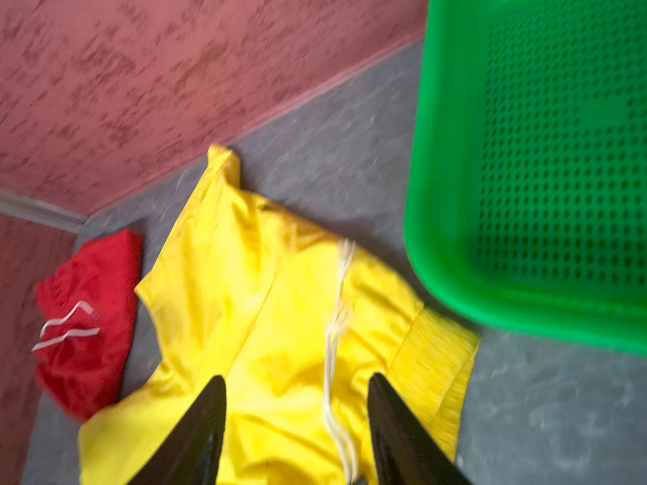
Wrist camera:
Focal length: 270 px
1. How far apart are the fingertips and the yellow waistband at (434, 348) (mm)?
Around 186mm, I'd say.
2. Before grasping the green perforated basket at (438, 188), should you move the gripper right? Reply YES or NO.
YES
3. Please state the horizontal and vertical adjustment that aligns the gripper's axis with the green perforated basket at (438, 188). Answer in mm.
It's 119mm to the right and 21mm up.
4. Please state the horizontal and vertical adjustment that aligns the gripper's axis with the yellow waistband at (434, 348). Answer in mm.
It's 122mm to the right and 96mm down.
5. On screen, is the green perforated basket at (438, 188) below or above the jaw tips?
The green perforated basket at (438, 188) appears above the jaw tips in the image.
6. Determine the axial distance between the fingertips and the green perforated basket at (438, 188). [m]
About 0.148m along the axis.
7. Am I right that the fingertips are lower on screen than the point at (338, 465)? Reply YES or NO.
NO.
